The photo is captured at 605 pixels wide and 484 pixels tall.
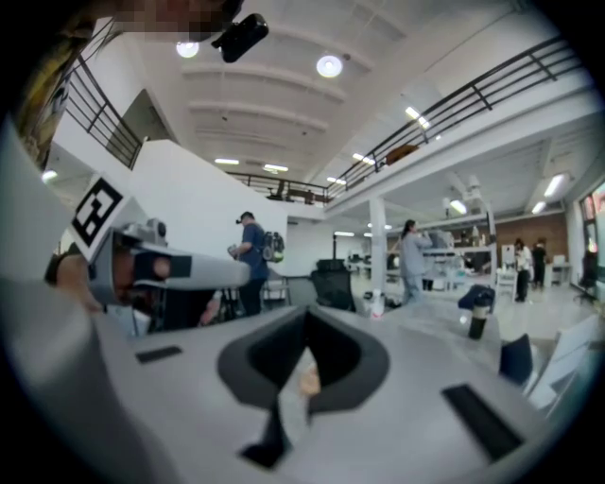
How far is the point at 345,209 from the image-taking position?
13.028 feet

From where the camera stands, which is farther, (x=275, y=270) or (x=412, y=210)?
(x=412, y=210)

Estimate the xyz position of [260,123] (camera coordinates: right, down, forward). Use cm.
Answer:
(-188.2, -465.2, 472.0)

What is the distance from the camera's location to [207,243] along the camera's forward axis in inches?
89.53

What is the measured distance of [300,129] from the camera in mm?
5143

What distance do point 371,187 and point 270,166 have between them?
599.0cm

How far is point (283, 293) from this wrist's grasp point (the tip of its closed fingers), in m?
3.178

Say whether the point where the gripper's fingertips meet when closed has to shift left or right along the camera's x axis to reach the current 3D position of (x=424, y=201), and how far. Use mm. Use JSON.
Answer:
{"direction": "right", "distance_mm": 3072}

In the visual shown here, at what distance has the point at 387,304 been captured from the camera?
2596 millimetres

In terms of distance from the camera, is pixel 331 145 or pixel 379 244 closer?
pixel 379 244

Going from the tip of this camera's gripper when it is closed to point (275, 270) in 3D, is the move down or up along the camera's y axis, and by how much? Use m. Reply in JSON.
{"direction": "down", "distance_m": 0.634}

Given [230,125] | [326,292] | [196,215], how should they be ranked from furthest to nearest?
[230,125] → [196,215] → [326,292]

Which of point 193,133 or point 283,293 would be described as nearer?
point 283,293

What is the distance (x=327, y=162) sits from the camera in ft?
17.991

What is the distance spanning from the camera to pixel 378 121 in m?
3.776

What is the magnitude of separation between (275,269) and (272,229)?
2.791 feet

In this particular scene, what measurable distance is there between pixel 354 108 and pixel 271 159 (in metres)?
4.695

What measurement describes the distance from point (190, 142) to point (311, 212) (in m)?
5.857

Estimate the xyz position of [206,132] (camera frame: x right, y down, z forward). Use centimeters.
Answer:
(-437.7, -459.3, 461.1)

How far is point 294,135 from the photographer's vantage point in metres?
5.463

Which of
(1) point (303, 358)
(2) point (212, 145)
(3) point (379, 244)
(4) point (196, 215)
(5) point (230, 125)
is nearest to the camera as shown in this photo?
(1) point (303, 358)

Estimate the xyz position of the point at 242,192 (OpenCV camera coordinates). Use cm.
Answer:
(-133.6, -94.6, 274.0)

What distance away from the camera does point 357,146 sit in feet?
16.941

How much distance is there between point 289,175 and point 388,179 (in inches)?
263.70

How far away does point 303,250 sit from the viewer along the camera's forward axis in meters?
5.770

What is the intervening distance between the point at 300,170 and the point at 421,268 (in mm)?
7891

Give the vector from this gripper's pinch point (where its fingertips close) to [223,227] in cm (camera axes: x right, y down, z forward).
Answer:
(-156.2, -25.1, 235.4)
